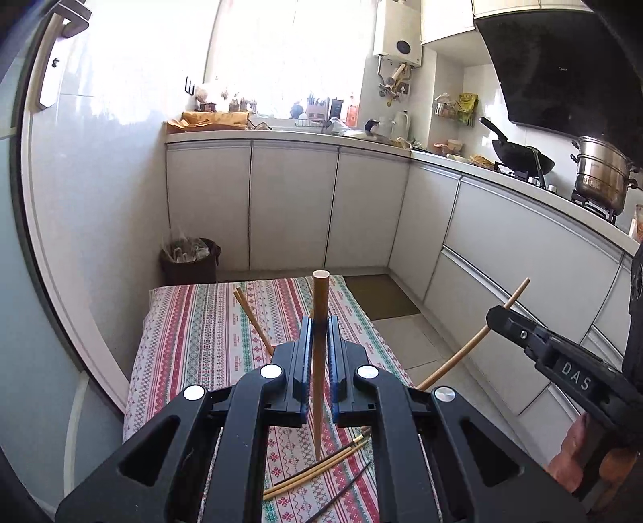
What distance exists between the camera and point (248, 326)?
1.933ft

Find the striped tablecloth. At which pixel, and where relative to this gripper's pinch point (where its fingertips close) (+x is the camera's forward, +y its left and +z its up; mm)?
(193,322), offset (429, 327, -114)

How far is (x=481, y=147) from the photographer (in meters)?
1.222

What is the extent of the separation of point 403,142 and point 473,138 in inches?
20.74

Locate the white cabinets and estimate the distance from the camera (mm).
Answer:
(293, 205), 1153 mm

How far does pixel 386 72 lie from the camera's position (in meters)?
1.328

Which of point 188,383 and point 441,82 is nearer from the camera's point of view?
point 188,383

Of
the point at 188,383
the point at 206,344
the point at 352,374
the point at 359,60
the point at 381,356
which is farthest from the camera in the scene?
the point at 359,60

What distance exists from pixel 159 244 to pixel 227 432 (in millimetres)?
1089

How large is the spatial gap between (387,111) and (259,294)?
5.170 ft

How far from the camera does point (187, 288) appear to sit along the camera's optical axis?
0.670 metres

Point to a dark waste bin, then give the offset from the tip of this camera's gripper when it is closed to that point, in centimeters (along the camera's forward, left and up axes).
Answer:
(191, 267), offset (74.9, 51.2, 2.0)

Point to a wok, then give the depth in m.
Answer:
(522, 157), 0.686 m

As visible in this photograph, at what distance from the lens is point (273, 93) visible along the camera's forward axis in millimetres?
1390

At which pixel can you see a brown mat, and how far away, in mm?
[377, 295], 1332 mm

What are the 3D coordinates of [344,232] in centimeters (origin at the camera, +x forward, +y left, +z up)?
(129.7, -12.1, 16.4)

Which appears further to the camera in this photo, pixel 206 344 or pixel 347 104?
pixel 347 104

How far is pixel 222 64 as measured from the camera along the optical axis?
119.4cm

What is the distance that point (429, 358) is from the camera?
3.120ft

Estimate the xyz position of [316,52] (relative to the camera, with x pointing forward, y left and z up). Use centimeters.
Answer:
(130.4, 3.7, 152.3)

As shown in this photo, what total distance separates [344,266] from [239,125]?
926 mm

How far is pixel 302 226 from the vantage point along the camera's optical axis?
121.8cm

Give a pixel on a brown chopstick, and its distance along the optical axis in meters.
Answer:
(320, 293), 0.113 meters
